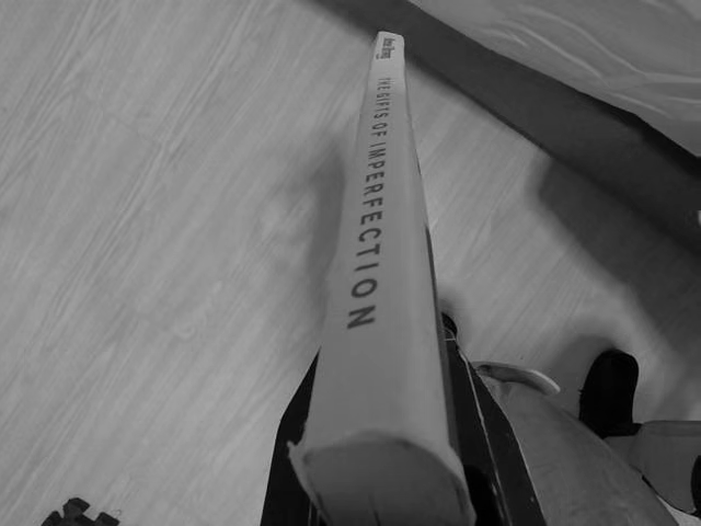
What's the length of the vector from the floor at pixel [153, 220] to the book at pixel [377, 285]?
About 64.0 centimeters apart.
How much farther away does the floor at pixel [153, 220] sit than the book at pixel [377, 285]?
It's 56.5 centimeters farther away.
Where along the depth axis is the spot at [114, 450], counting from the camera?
The camera is 65.3 centimeters from the spot at [114, 450].
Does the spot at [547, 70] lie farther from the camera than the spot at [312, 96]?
no
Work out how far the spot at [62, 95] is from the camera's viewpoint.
64.4 centimeters from the camera.
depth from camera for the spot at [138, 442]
It's 65.3 centimeters away.
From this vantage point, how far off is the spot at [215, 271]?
Depth: 64.8 centimeters.
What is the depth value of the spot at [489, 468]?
The spot at [489, 468] sits about 6.9 centimeters away.
